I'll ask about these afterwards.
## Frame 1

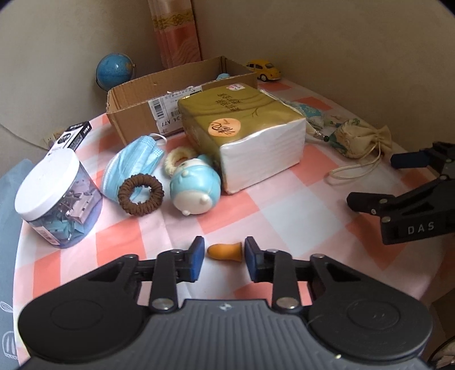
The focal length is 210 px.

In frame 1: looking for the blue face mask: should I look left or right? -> left
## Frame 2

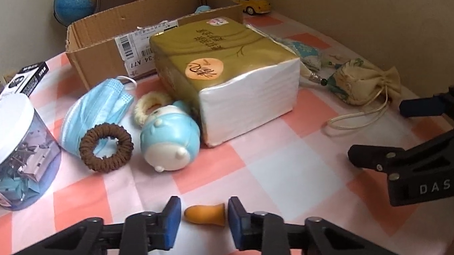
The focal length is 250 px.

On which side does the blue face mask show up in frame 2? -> left
